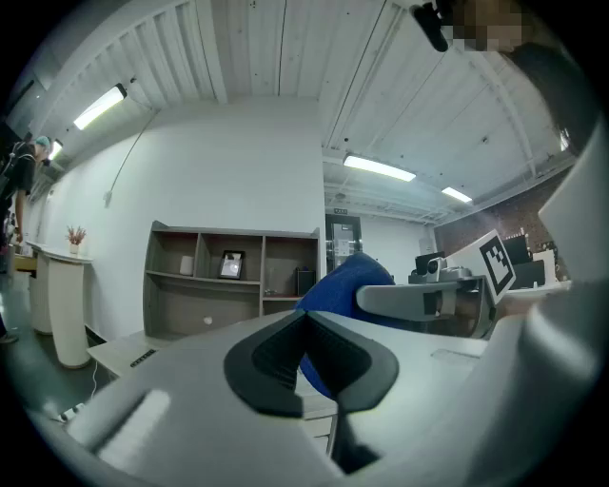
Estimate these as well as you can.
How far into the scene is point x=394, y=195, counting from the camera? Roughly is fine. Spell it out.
three hundred twelve centimetres
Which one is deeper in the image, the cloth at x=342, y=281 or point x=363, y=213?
point x=363, y=213
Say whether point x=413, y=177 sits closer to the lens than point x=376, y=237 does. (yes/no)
yes
